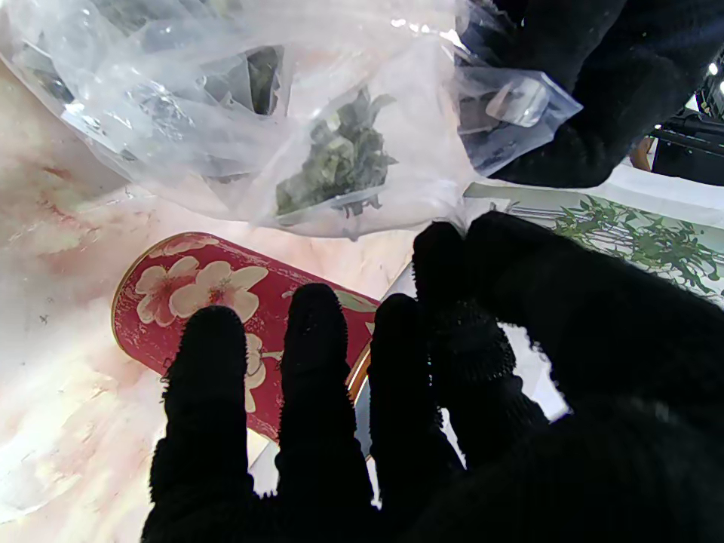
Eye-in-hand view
Input: pixel (125,384) further than 40 cm from cam
Return JSON.
Output: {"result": false}
Input: pixel (44,455) further than 50 cm from cam
Return JSON.
Output: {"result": false}
Input: pixel (87,232) further than 60 cm from cam
Return JSON.
Output: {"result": false}
